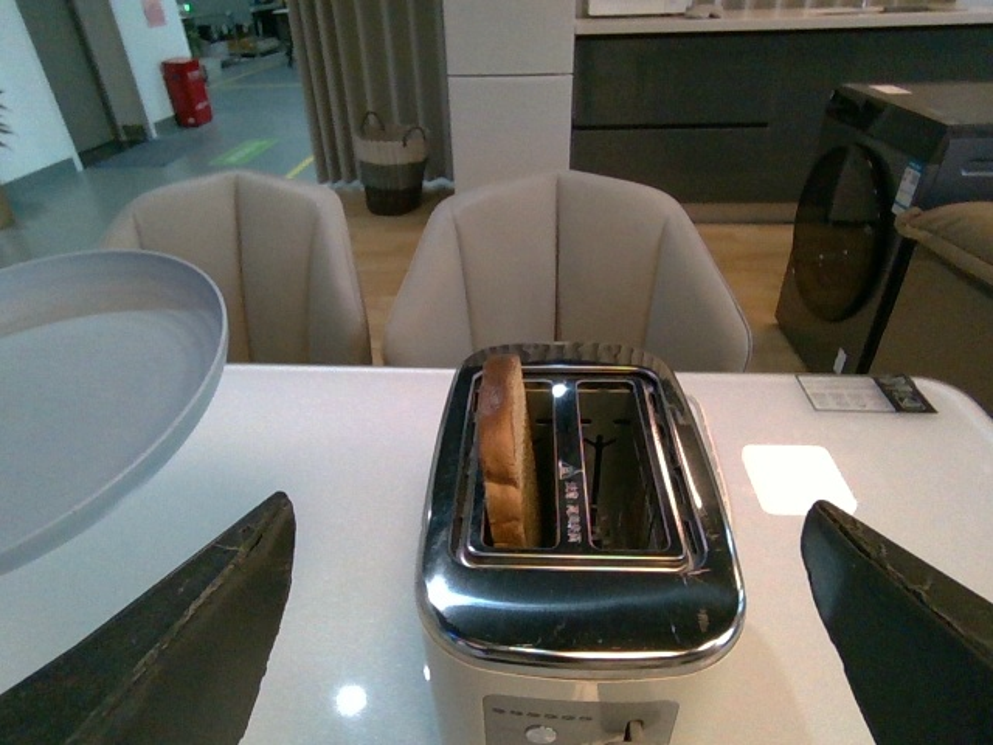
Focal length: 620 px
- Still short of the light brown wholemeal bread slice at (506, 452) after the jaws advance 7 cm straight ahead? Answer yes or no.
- yes
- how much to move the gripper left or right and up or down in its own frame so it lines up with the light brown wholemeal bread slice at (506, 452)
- left by 0.4 cm, down by 11.8 cm
